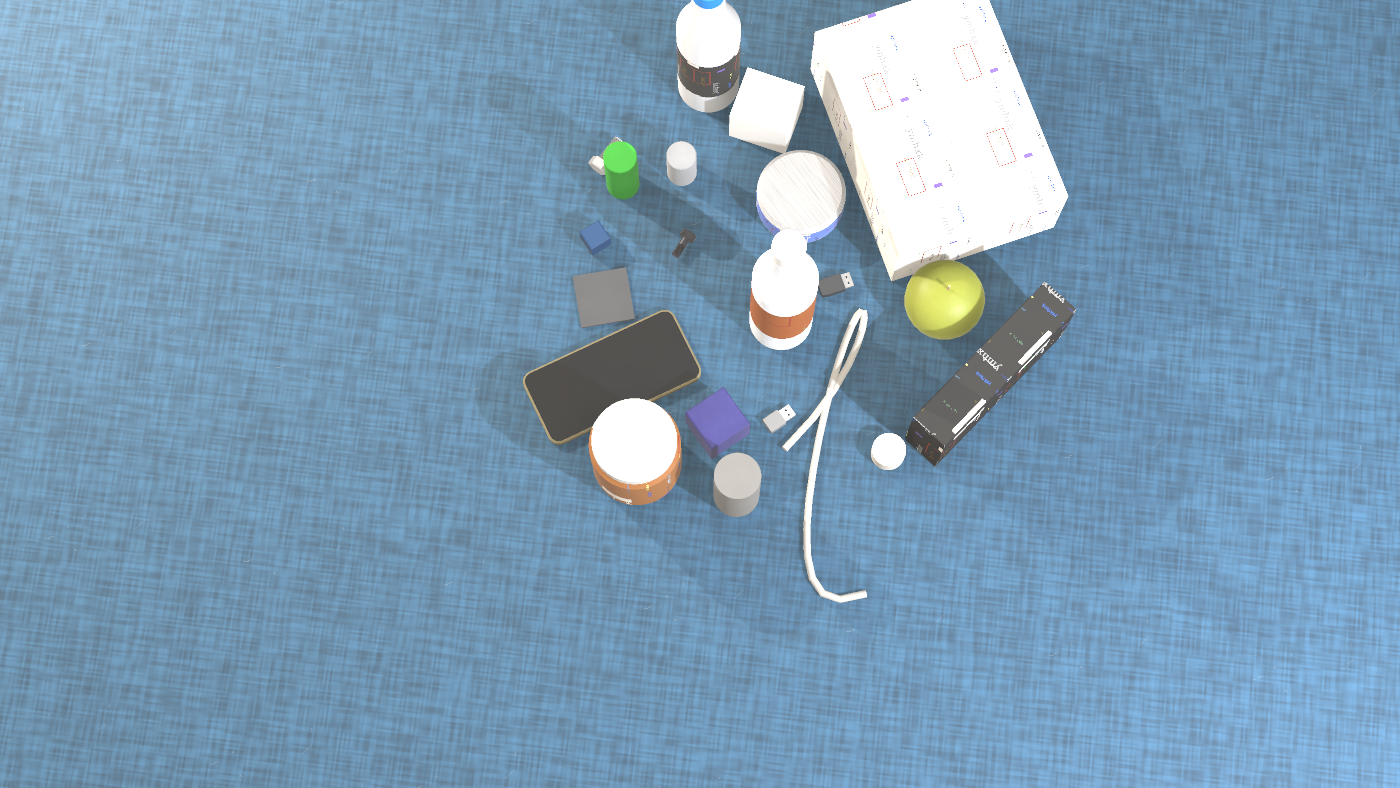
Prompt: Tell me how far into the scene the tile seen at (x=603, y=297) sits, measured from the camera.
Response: 2.16 meters

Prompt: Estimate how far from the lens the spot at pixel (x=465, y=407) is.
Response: 2.14 meters

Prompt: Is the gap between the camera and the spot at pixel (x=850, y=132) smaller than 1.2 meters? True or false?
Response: false

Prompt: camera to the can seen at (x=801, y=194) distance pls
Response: 2.15 meters

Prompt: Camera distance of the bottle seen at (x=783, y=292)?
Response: 1.99 meters

